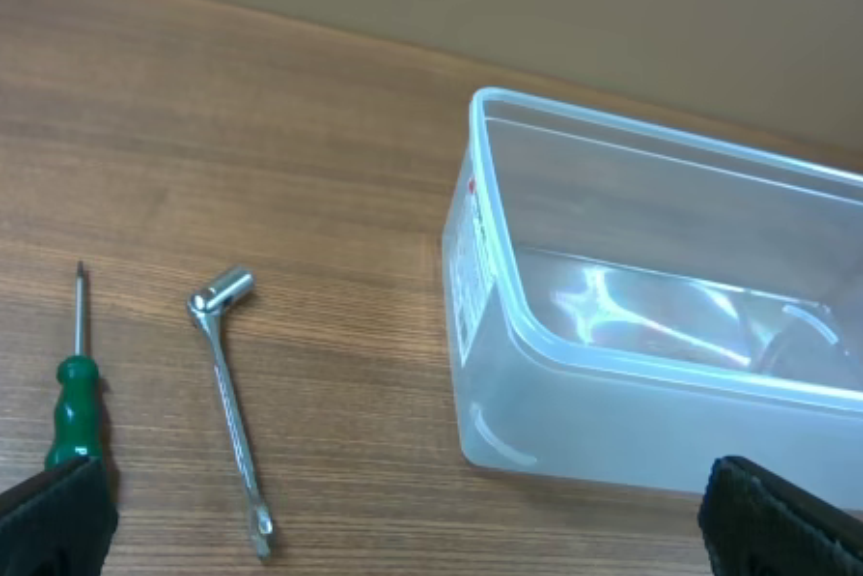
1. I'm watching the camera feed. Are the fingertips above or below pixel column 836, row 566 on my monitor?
above
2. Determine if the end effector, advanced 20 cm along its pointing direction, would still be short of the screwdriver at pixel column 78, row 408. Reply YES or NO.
NO
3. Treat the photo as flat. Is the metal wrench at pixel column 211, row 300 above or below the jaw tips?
above
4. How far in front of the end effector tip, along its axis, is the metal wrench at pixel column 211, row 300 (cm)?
18.9 cm
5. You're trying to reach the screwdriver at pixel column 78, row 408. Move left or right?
left
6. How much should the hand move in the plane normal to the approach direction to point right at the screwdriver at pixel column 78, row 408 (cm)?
12.7 cm left; 8.2 cm down
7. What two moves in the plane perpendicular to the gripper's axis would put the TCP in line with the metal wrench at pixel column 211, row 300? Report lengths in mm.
95 mm left; 74 mm down
